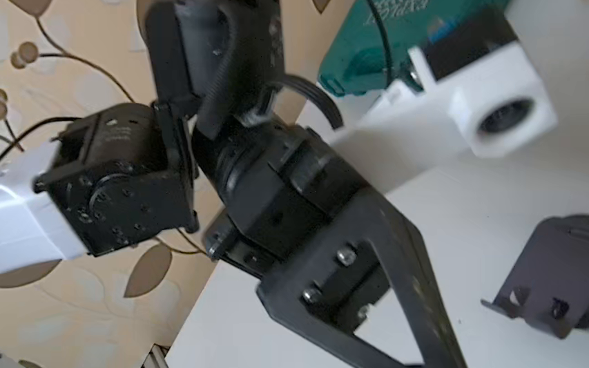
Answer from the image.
Operator: When you look at this photo, can you tell me which of the two, the spot at x=51, y=85 or the spot at x=542, y=289, is positioned farther away from the camera that took it?
Robot: spot at x=51, y=85
Operator: I'm wondering how far the spot at x=51, y=85 is from the spot at x=85, y=72. [millimeters] A rough figure will do. Leave out the unit.
Robot: 56
Operator: Q: distance between the spot at x=78, y=52 and the spot at x=150, y=354? [millimeters] A rough figure will do. Leave out the unit.
Robot: 506
Operator: Depth of the spot at x=414, y=22 from the viewer? [millimeters] A rough figure will do. Leave out the unit.
Robot: 610
Operator: need distance the spot at x=414, y=22 to the spot at x=113, y=54
[millimeters] A rough figure will do. Leave out the unit.
Robot: 447
Operator: Is the spot at x=78, y=52 more remote from the camera than the spot at x=150, y=354? Write 1 for yes and 0 for no.
Robot: 0
Operator: Quick one: depth of the spot at x=85, y=72? [millimeters] A rough figure will do. Leave out the unit.
Robot: 716
Operator: I'd like the distance from the camera to the spot at x=113, y=54. [millimeters] A rough figure will do. Leave out the unit.
Robot: 735
